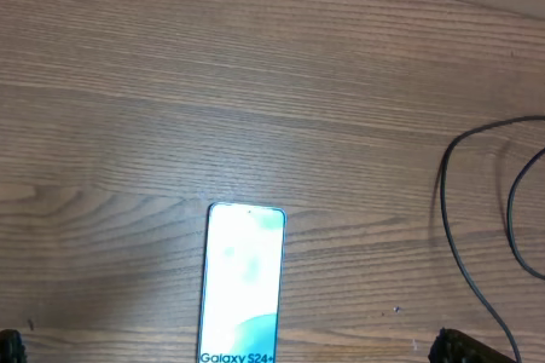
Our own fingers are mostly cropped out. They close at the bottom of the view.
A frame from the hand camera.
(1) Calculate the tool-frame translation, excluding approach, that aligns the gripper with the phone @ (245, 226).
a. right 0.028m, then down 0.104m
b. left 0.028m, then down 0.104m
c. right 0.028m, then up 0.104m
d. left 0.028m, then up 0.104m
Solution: a.
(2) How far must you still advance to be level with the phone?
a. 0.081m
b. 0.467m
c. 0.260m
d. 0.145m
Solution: c.
